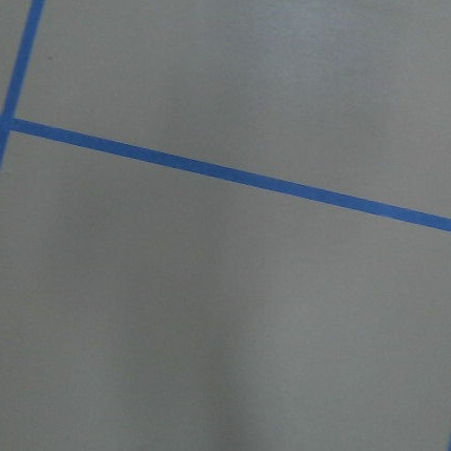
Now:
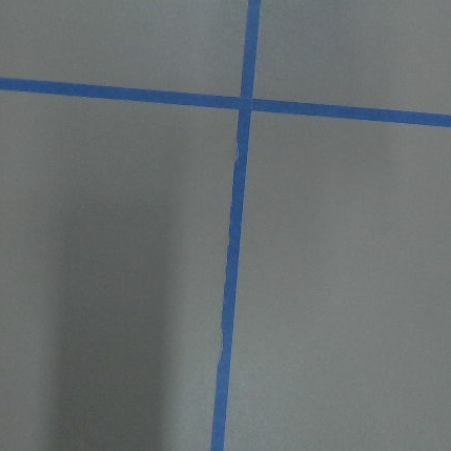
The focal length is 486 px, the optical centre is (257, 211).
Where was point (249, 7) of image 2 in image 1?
out of view
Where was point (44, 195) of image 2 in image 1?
[291, 301]
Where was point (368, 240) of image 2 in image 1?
out of view
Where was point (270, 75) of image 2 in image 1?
out of view
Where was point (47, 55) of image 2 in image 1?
[312, 159]
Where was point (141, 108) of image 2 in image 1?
[398, 227]
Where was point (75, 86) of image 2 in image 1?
[335, 195]
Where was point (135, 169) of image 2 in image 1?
[384, 288]
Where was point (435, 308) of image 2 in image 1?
out of view
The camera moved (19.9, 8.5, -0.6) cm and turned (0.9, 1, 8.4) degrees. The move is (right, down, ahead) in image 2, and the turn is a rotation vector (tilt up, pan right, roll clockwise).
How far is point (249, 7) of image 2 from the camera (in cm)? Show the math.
Same point in image 1: out of view, so can't triangulate
Estimated depth ~ 39.7 cm
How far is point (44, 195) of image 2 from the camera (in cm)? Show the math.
Same point in image 1: (291, 301)
Lens distortion: small
Without the rotation = (291, 301) rotated by (-0.9, -1, -8.4) degrees = (296, 303)
Shift in x = 296 - 44 = 252 px
Pixels from centre = 296 - 257 = 39 px
Depth = (focal length * move right - pixels from centre * move ahead) / shift = (486 * 19.9 - 39 * (-0.6)) / 252 = (9671.4 - (-23.4)) / 252 = 9694.8 / 252 = 38.5 cm
